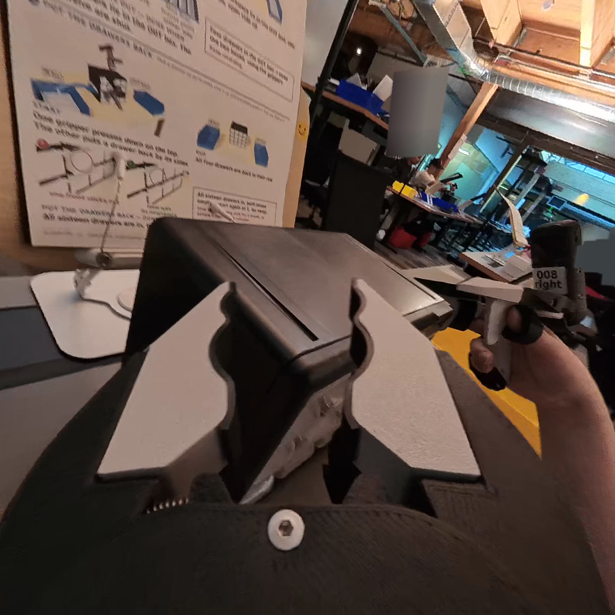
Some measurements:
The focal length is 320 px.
### Okay, pixel (76, 384) versus pixel (131, 325): which one's closer to the camera?
pixel (131, 325)

### How far is pixel (175, 338) from where the picture was taken?
9.6 centimetres

### camera-to-pixel (110, 30) minus camera-to-pixel (272, 418)?
7.6 centimetres

### In this picture, how far from the camera is pixel (80, 155)?
25.1 centimetres

